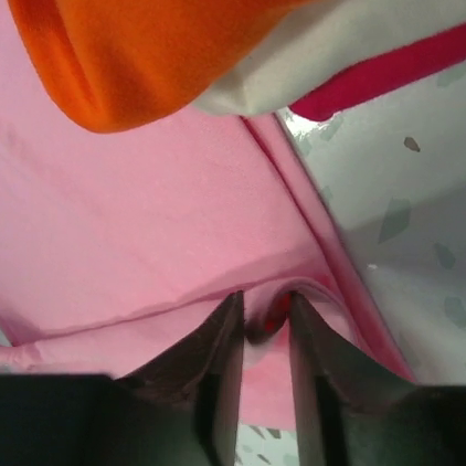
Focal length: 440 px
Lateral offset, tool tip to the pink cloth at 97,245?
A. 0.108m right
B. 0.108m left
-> B.
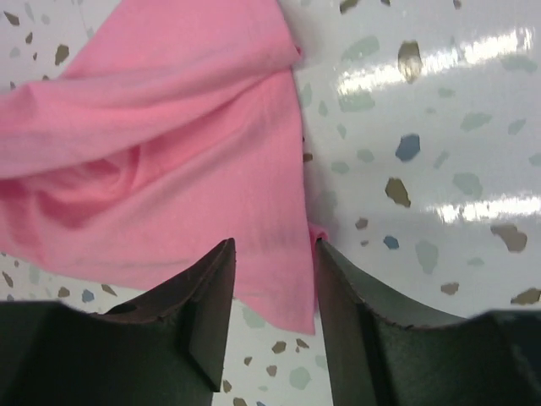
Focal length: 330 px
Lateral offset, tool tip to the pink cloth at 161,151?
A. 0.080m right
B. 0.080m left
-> B.
